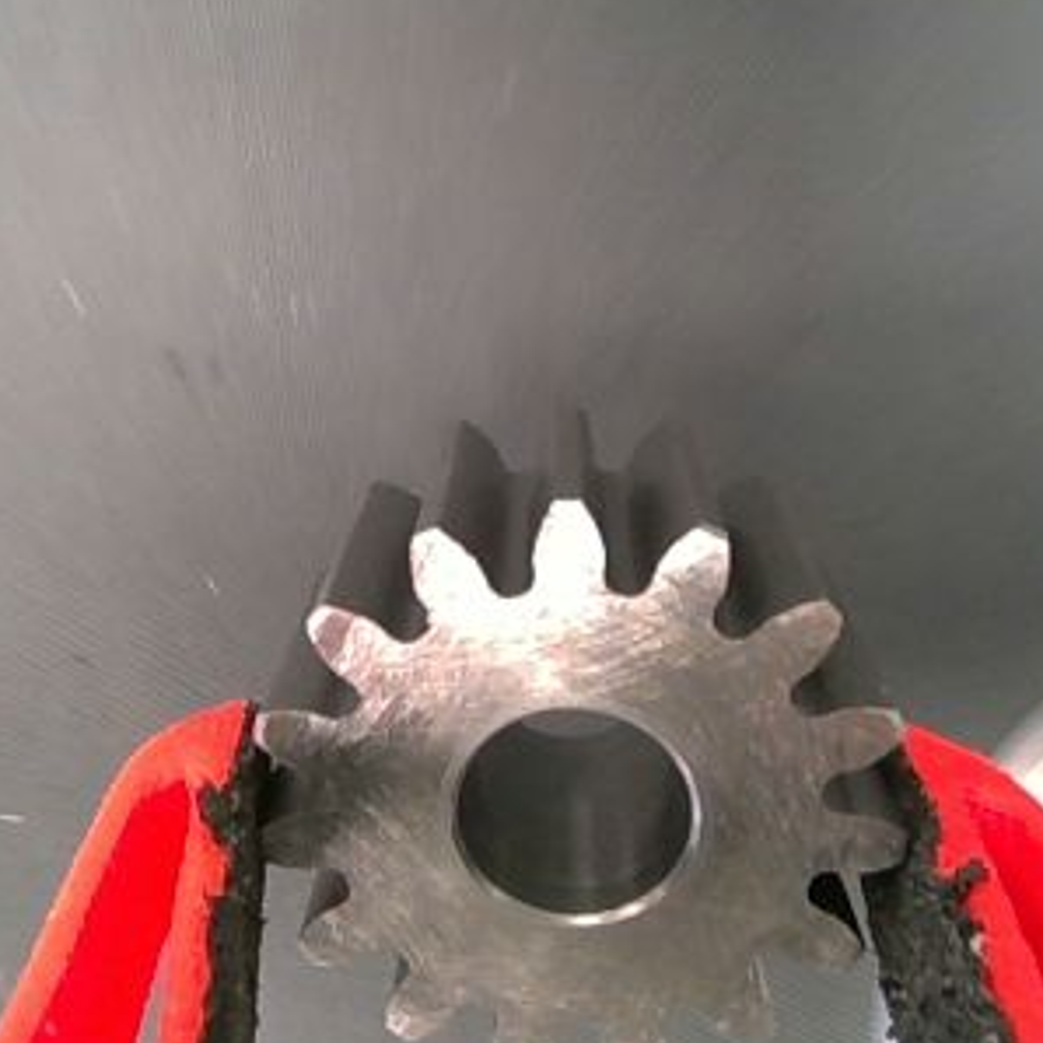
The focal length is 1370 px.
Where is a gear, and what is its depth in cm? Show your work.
Position in the image: (561, 806)
Opposite edges: (412, 607), (769, 997)
Size in the image = √((769 − 412)² + (997 − 607)²) = 529 px
Real size ≈ 3.5 cm
Depth = focal length × real size ÷ size in the image = 1370 × 3.5 ÷ 529 = 9.1 cm
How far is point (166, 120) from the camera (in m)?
0.126
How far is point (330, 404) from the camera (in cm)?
13.5
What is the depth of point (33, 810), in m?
0.154
